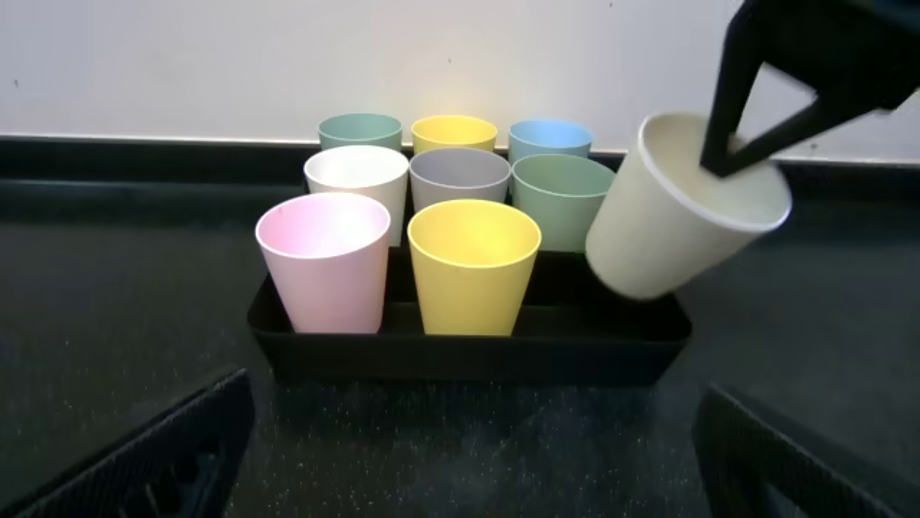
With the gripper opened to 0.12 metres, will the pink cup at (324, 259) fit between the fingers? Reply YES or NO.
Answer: YES
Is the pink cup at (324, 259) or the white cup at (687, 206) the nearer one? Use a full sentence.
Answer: In the depth comparison of the pink cup at (324, 259) and the white cup at (687, 206), the closer one is the white cup.
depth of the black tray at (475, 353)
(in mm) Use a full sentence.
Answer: Relative to the camera, the black tray at (475, 353) sits at a depth of 264 millimetres.
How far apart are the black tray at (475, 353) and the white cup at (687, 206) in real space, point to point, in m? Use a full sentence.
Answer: Measured in 3D, the distance from the black tray at (475, 353) to the white cup at (687, 206) is 0.133 metres.
